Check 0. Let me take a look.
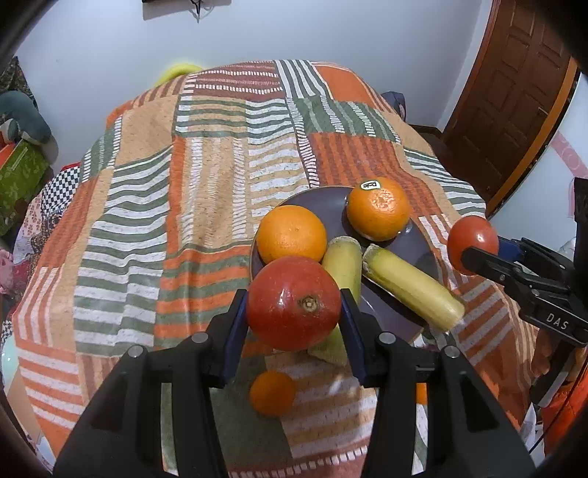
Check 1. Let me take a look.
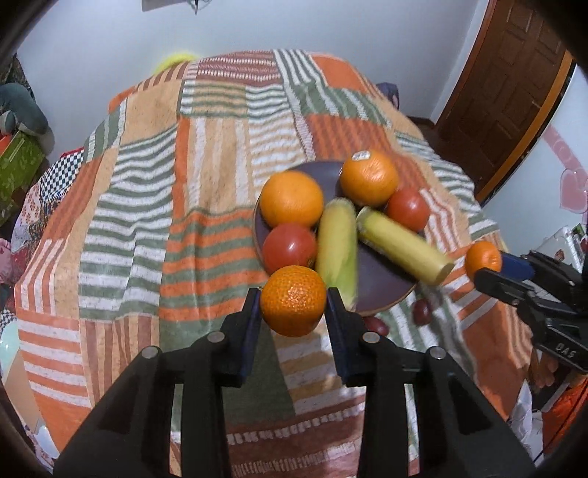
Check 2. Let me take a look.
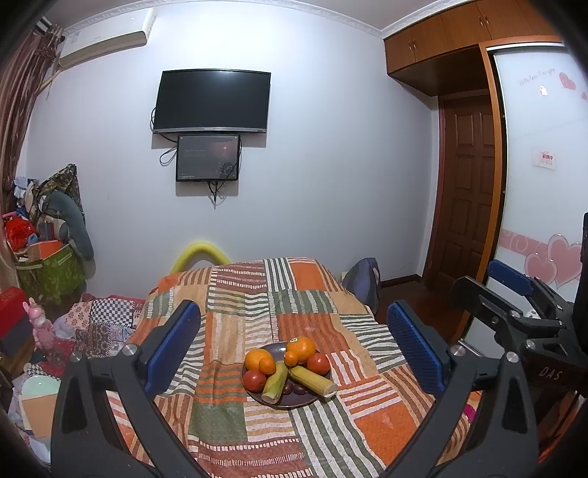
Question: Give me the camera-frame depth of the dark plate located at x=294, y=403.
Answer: 34.2 cm.

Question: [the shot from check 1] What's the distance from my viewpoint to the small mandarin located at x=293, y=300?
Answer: 10.0 cm.

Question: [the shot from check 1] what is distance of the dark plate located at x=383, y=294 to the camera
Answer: 19.8 cm.

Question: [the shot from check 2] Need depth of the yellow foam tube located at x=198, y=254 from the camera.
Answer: 139.2 cm.

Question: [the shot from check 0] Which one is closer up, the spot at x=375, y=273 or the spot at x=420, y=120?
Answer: The spot at x=375, y=273.

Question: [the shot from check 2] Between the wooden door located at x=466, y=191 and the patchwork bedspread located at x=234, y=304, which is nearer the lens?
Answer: The patchwork bedspread.

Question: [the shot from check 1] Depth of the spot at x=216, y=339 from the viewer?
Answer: 7.4 cm.

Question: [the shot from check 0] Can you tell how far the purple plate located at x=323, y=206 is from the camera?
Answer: 24.7 cm.

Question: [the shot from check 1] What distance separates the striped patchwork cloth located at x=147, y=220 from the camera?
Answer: 23.1 cm.

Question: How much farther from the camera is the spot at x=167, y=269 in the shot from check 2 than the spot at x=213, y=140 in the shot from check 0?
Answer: 105.7 cm.

